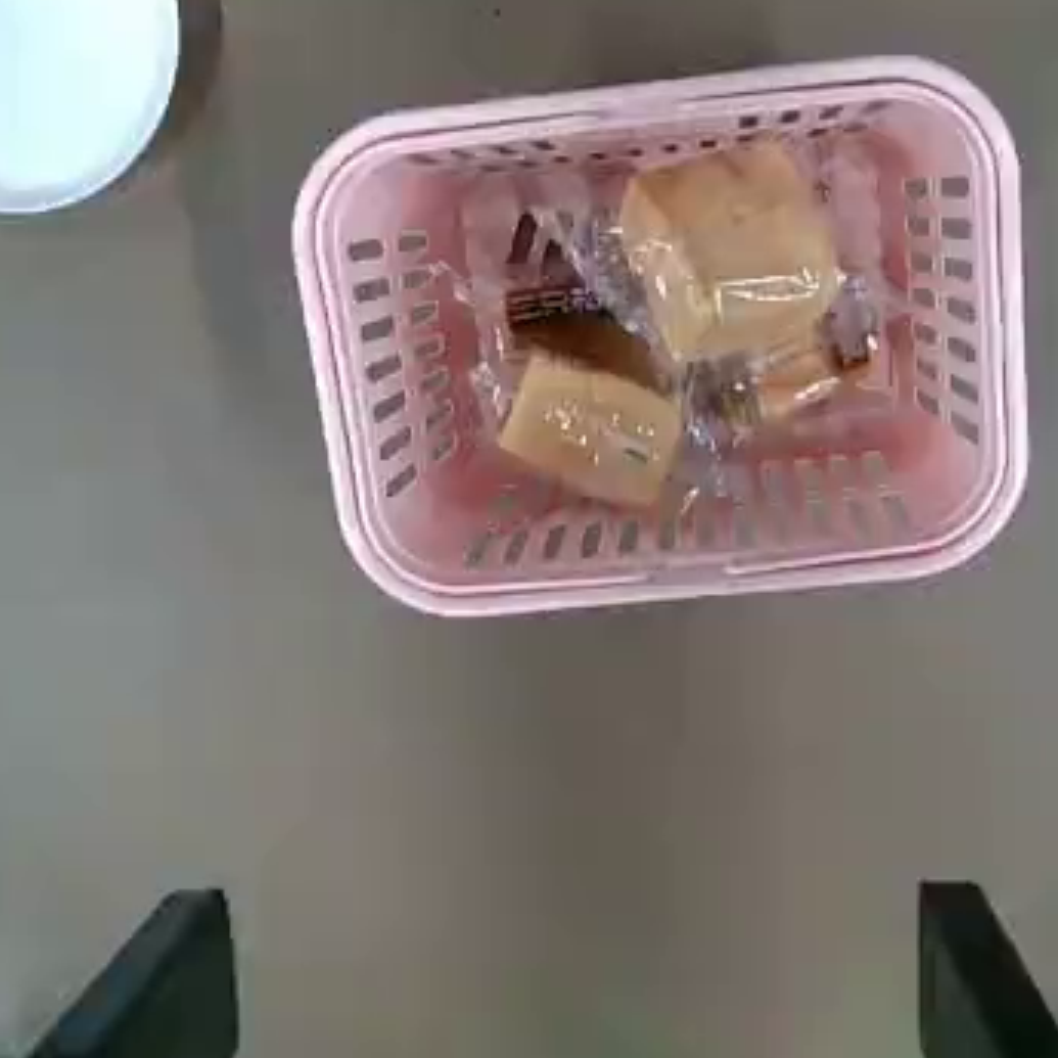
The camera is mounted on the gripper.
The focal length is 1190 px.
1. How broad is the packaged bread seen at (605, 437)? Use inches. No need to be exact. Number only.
3
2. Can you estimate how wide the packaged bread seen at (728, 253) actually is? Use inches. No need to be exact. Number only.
3
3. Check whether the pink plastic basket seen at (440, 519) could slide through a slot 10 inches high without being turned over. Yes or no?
yes
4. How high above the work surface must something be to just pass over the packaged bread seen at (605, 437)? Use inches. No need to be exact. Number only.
5
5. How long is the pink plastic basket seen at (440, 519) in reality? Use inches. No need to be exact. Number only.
11
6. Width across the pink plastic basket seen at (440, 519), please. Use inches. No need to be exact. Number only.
8
